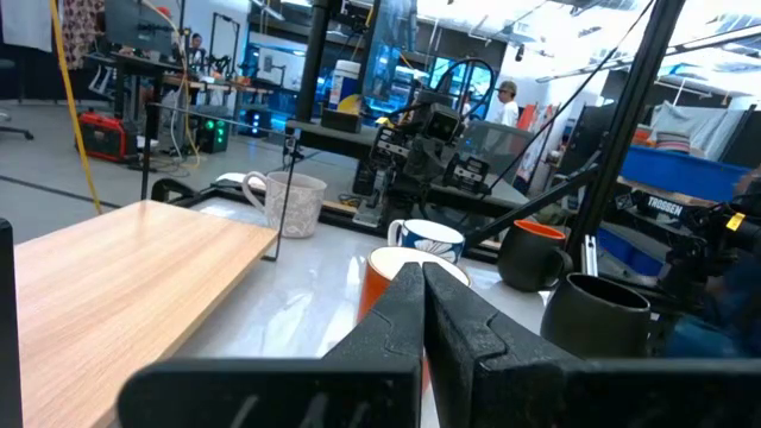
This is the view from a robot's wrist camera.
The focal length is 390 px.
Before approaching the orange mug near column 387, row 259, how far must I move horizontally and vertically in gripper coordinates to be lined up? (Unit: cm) It's 0.8 cm to the left and 10.1 cm down.
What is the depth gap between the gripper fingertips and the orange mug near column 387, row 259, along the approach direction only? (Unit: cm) Still 22.1 cm.
